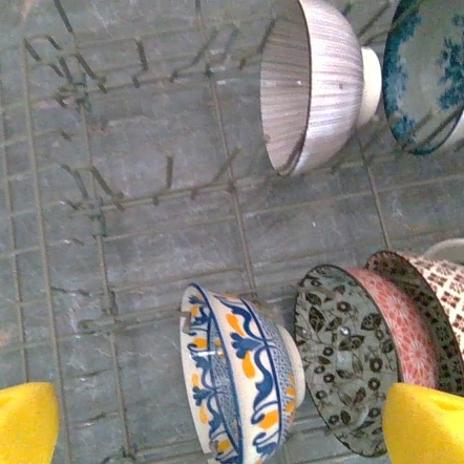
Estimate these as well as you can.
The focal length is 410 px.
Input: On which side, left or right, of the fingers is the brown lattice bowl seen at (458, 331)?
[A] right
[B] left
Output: [A]
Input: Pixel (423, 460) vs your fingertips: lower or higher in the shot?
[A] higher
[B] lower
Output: [B]
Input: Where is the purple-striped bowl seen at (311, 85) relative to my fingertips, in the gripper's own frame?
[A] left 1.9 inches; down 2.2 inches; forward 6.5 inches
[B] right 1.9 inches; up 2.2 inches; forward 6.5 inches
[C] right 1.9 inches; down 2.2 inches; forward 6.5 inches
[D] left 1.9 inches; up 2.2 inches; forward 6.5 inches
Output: [B]
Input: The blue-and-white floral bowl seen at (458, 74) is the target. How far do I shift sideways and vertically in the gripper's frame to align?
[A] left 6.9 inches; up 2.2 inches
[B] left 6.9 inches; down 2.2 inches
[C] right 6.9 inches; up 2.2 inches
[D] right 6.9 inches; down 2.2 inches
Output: [C]
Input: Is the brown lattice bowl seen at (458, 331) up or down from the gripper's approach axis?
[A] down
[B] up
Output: [A]
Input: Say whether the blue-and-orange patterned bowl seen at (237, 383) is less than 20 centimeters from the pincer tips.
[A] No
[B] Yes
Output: [B]
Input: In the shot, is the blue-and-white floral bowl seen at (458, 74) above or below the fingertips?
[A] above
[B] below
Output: [A]
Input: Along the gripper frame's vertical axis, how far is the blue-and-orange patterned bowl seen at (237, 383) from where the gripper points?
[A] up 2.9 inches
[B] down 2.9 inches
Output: [B]
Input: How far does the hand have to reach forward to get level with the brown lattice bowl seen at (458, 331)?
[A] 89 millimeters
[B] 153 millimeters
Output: [A]
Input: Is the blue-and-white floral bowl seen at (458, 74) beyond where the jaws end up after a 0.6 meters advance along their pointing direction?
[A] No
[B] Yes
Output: [A]
